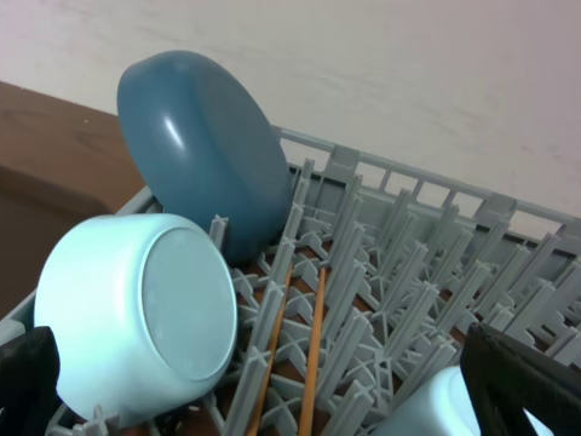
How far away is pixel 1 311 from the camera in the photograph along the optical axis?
264mm

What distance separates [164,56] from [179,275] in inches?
8.01

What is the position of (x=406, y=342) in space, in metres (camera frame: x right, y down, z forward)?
(0.088, 0.095, 0.309)

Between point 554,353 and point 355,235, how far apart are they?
0.684 feet

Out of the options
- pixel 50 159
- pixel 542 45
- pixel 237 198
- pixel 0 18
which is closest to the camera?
pixel 237 198

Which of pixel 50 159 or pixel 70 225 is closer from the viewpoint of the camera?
pixel 70 225

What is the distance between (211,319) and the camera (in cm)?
21.6

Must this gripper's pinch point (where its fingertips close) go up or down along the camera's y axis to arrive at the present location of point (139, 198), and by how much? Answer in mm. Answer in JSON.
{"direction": "up", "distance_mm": 48}

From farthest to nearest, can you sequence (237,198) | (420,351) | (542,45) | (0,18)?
(0,18), (542,45), (420,351), (237,198)

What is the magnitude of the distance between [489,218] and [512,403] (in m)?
0.45

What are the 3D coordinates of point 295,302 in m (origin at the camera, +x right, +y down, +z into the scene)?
(0.004, 0.072, 0.338)

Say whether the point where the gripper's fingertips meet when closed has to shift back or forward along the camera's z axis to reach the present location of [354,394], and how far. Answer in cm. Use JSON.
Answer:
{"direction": "forward", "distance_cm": 9.8}

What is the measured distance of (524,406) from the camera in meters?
0.07

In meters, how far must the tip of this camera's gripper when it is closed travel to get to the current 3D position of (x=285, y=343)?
0.22

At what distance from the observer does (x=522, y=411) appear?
0.07 meters

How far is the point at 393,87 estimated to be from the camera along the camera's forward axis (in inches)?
21.81

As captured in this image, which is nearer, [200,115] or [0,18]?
[200,115]

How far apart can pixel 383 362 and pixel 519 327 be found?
0.13 m

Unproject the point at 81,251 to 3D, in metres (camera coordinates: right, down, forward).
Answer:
(-0.101, 0.016, 0.184)

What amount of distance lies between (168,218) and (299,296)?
165 millimetres

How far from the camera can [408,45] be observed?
52.7 centimetres

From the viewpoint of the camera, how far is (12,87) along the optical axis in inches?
23.58

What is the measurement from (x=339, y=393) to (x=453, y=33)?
464 mm

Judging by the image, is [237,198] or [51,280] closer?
[51,280]

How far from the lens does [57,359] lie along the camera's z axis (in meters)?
0.08

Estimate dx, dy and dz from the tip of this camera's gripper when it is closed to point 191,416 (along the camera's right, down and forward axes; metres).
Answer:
(-0.055, 0.089, 0.146)

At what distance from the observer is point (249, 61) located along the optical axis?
1.828 feet
